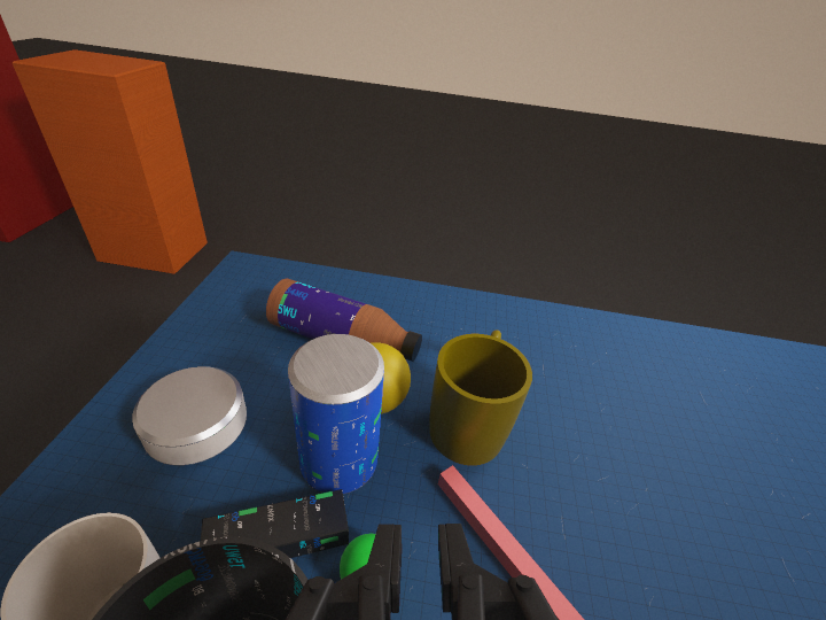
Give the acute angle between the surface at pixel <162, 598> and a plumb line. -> 4°
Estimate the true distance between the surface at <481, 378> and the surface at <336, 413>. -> 6.8 in
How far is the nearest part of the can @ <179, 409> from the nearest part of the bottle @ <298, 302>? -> 3.4 in
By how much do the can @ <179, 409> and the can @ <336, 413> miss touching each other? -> 2.3 in
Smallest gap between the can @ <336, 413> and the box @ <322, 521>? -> 0.2 in
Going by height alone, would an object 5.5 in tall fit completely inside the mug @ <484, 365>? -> no
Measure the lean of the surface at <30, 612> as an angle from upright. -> 1°
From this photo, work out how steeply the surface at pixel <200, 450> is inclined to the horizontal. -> 90°
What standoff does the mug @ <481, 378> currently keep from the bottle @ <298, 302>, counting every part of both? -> 1.9 in
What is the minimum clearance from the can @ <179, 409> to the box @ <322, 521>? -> 2.4 in
